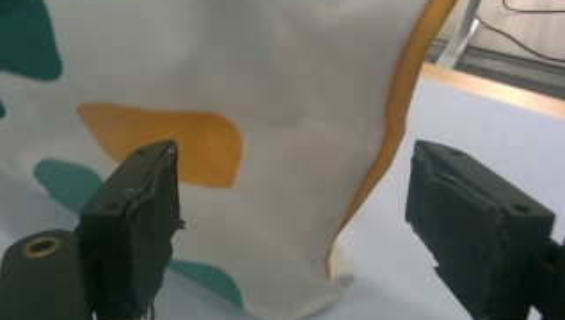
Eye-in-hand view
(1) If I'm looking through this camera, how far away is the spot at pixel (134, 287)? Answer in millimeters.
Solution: 72 mm.
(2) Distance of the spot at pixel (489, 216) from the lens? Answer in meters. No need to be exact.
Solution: 0.07 m.
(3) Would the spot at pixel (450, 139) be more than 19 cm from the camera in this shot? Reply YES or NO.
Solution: YES.
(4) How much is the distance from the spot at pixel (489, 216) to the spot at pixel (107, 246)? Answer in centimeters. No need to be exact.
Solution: 7 cm.
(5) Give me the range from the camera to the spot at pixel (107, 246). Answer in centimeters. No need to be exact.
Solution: 7 cm.
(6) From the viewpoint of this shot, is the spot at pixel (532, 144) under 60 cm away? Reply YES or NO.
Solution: YES.
